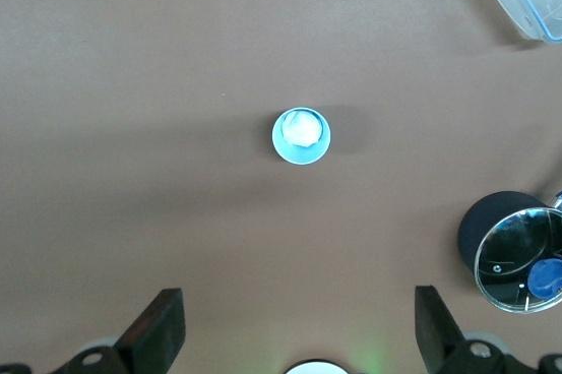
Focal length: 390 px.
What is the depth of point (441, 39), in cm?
58.4
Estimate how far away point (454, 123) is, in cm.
61.6
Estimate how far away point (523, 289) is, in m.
0.60
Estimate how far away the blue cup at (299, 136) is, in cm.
57.5
